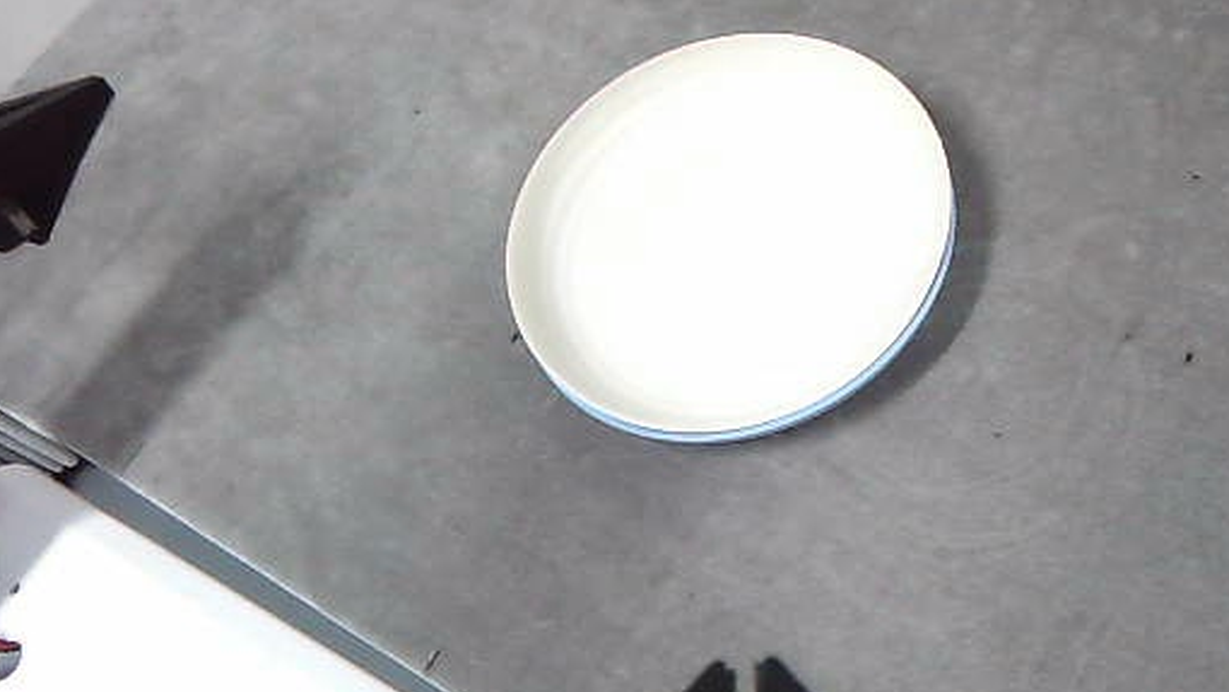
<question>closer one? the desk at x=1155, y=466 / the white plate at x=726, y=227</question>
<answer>the desk</answer>
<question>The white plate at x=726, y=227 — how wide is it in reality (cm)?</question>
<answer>20.9 centimetres</answer>
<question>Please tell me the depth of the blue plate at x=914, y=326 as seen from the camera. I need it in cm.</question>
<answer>43.8 centimetres</answer>
